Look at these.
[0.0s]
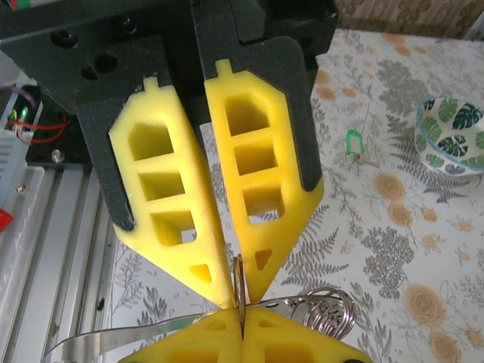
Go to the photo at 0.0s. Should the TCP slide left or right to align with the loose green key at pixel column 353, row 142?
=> Right.
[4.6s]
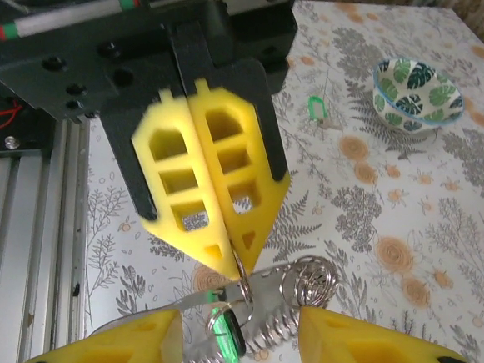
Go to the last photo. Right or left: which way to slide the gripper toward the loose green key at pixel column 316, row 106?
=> Right.
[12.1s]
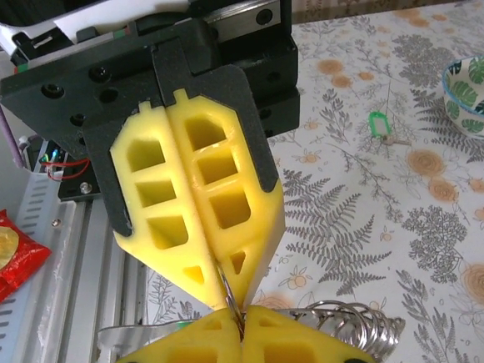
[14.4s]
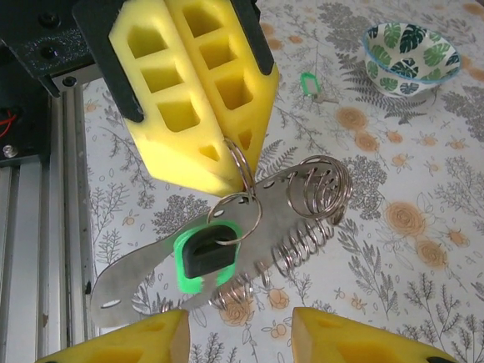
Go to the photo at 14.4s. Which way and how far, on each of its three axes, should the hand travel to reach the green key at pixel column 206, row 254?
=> 1.1 cm to the left, 1.2 cm up and 1.7 cm forward.
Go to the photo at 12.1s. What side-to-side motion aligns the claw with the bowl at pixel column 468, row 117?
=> 25.3 cm to the right.
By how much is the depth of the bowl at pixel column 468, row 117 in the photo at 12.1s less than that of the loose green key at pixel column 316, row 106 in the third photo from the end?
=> 10.0 cm.
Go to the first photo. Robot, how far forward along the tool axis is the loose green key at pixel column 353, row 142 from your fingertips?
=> Approximately 36.3 cm.
